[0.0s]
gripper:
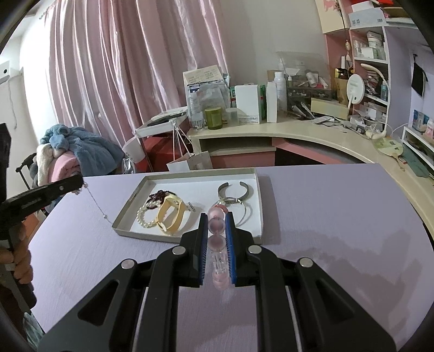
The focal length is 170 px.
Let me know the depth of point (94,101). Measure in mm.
960 millimeters
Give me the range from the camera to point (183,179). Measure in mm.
420 millimeters
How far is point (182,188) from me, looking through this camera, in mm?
405 millimeters
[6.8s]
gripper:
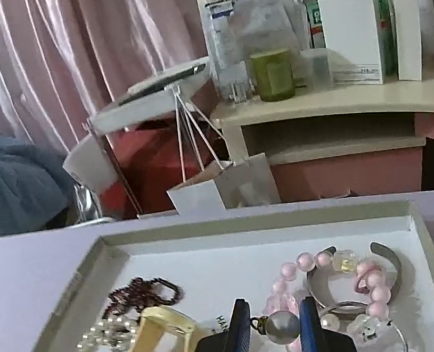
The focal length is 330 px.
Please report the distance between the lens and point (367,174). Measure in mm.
600 millimeters
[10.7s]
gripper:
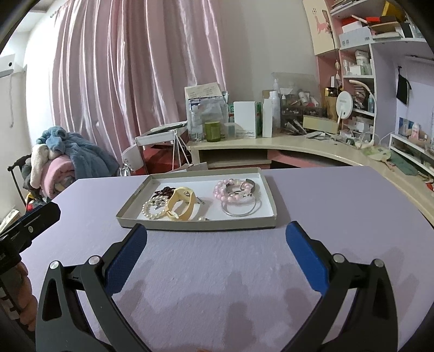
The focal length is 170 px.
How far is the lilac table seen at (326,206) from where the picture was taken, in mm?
282 millimeters
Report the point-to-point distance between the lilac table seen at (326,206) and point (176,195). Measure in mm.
308 millimeters
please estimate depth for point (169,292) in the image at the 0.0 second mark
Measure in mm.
47 millimeters
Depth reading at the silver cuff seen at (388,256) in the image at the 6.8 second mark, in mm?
203 millimeters
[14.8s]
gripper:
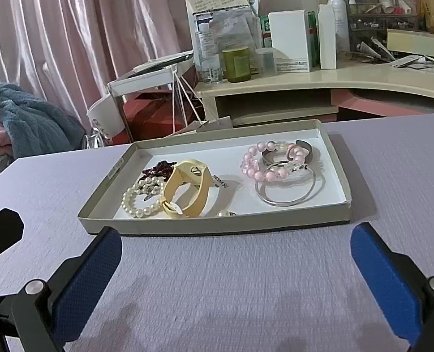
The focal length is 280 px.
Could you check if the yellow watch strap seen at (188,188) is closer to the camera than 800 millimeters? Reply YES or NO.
YES
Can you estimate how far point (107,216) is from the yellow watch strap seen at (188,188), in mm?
110 millimeters
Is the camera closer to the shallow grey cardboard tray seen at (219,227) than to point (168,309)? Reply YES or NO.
NO
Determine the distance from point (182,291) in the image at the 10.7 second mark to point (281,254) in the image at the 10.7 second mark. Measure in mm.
144 millimeters
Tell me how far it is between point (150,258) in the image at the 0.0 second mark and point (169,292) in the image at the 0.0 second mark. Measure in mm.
249 millimeters
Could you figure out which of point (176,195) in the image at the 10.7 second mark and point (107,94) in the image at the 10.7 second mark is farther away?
Point (107,94) in the image at the 10.7 second mark
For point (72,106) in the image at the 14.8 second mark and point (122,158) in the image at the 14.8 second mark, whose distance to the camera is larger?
Point (72,106) in the image at the 14.8 second mark
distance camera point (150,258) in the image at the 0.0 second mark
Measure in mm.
251 millimeters
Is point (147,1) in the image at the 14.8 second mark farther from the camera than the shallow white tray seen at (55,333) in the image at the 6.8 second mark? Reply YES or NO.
YES
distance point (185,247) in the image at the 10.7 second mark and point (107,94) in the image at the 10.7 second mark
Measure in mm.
1252 millimeters
